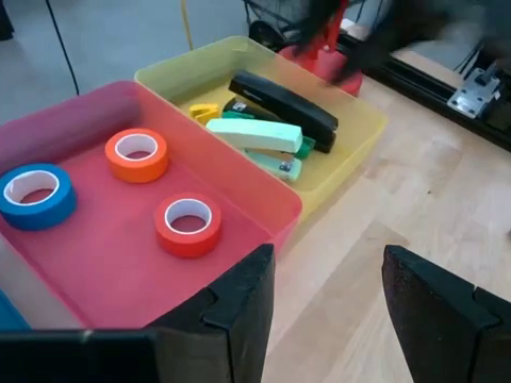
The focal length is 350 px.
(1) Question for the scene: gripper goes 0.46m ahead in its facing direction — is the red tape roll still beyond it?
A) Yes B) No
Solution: B
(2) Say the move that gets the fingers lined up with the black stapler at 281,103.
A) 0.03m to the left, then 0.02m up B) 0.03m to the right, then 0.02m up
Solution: A
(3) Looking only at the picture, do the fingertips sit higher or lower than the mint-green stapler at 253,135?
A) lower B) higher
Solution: A
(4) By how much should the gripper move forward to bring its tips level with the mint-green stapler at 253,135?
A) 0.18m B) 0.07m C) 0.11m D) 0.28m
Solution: D
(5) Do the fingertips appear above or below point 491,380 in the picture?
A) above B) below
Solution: A
